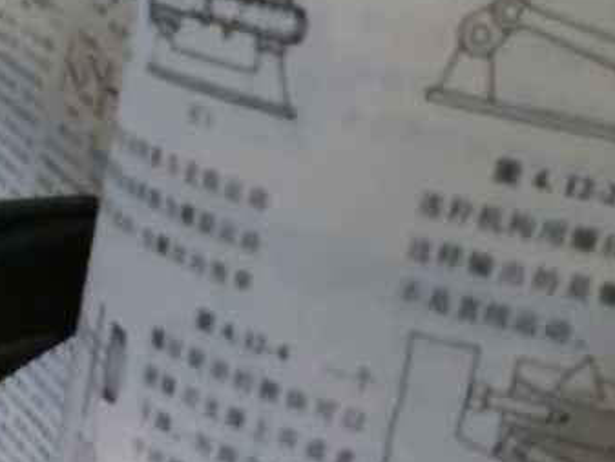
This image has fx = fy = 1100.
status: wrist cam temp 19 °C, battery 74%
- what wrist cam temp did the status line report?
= 19 °C
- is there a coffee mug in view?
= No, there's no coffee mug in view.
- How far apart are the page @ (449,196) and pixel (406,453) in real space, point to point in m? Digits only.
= 0.034
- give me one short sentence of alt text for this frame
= A blurry, tilted close-up of a page with Chinese text and mechanical line drawings.
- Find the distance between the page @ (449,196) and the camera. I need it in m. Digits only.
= 0.139
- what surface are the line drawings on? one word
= Paper
